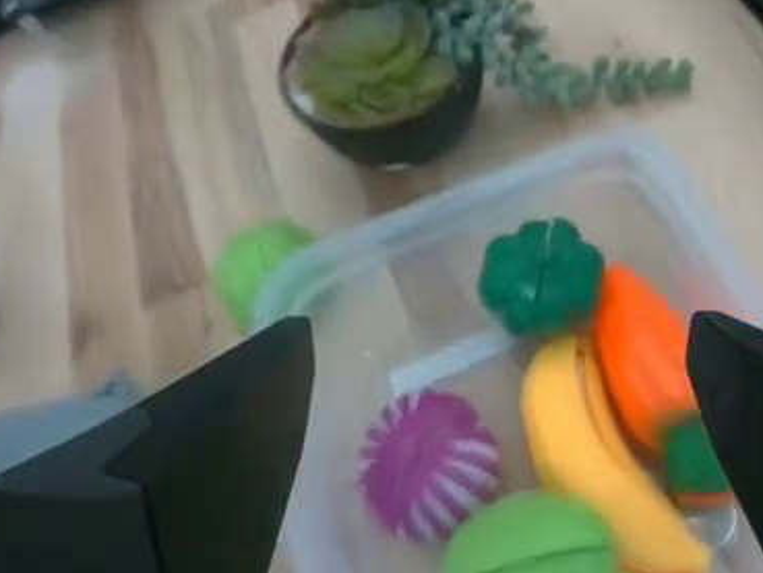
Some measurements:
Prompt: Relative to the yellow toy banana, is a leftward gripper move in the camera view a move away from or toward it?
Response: away from

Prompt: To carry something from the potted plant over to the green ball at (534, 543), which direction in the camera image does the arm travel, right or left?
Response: right

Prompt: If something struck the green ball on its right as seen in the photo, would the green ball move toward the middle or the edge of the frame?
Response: the middle

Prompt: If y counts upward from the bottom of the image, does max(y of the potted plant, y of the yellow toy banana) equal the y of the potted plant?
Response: yes

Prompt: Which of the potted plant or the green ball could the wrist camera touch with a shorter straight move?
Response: the green ball

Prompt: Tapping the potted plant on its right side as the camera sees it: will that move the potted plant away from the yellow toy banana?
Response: yes

